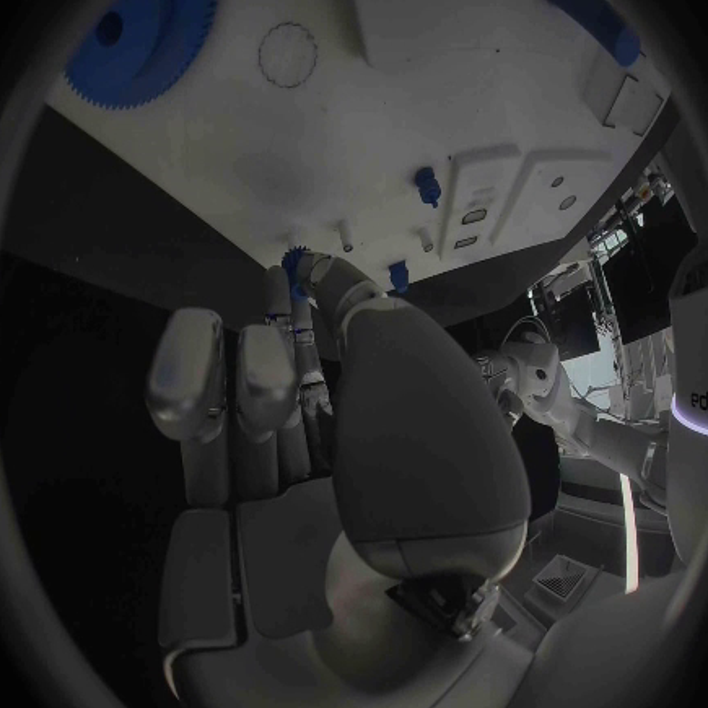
how far away is pixel <464, 155> from the camera in this shot
Answer in metres. 0.108
Taking depth into account, what's the distance between pixel <347, 168> and pixel <397, 243> in metres? 0.094
What depth does the camera see pixel <236, 202> at in metres? 0.107
How far off is pixel <467, 279> from whoever took this picture in metres? 0.313
At what distance from the camera does pixel <347, 168> appear in metres? 0.109
So how far away from us is pixel <440, 313> in this picture in metres? 0.467
